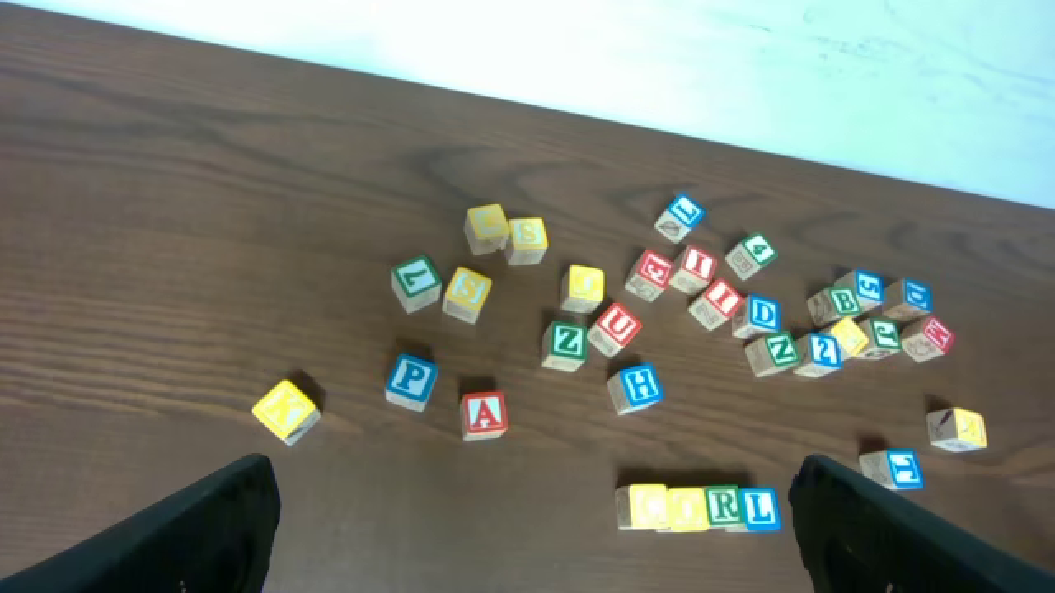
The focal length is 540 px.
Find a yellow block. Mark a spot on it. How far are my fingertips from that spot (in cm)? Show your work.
Where the fingertips would meet: pixel (526, 486), depth ≈ 9.5 cm
Yellow block: pixel (686, 501), depth ≈ 39.4 cm
Ahead = object depth - fingertip depth = 39.4 - 9.5 = 29.9 cm
Right of the fingertips ≈ 11.5 cm
Down from the fingertips ≈ 11.7 cm
Straight-line distance = sqrt(ahead^2 + right^2 + down^2) = sqrt(29.9^2 + 11.5^2 + 11.7^2) = 34.1 cm
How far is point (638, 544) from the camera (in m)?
0.403
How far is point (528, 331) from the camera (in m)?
0.456
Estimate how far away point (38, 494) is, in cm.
33.6
